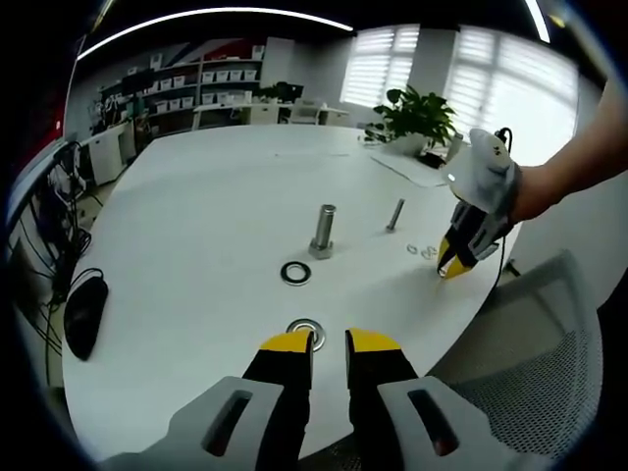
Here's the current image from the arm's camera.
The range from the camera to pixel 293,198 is 0.378 m.
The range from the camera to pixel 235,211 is 0.319 m.
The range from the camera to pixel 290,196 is 0.382 m.
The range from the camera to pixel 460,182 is 0.162 m.
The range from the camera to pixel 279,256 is 0.258 m.
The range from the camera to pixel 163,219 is 0.272 m.
